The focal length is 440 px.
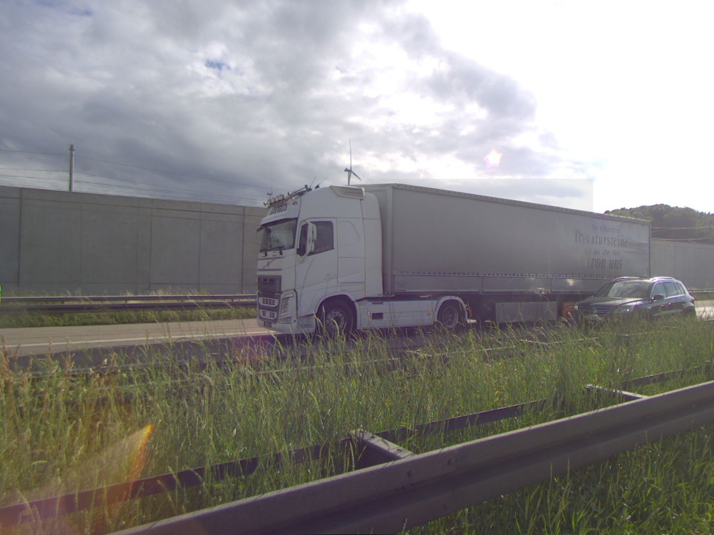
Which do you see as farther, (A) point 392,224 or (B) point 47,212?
(B) point 47,212

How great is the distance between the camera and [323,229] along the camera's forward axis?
43.3ft

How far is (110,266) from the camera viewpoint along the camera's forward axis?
2120 centimetres

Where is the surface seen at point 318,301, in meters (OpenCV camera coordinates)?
(-1.09, 0.91, 12.40)

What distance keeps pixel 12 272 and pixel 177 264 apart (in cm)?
685

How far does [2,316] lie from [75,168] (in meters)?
28.5

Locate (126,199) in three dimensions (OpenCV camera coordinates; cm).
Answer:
(-1133, -325, 2158)

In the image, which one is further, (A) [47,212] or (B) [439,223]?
(A) [47,212]

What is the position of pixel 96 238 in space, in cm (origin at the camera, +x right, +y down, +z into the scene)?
(-1245, -134, 2093)

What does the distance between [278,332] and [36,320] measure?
8890mm

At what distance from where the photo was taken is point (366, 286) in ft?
37.4

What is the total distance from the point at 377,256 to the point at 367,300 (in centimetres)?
116

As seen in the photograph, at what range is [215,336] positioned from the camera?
433 inches

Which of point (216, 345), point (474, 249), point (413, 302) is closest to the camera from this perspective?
point (216, 345)

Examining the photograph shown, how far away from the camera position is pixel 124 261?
2152cm

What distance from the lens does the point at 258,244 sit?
2504 centimetres

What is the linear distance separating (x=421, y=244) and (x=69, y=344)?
8.85m

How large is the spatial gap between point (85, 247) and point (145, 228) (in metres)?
2.76

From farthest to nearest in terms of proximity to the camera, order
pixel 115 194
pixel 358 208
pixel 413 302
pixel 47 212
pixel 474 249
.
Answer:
1. pixel 115 194
2. pixel 47 212
3. pixel 474 249
4. pixel 413 302
5. pixel 358 208

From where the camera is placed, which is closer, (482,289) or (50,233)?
(482,289)

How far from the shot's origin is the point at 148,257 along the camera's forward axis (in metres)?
22.1

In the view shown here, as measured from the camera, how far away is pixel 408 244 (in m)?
12.2

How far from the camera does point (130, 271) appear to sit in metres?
21.7
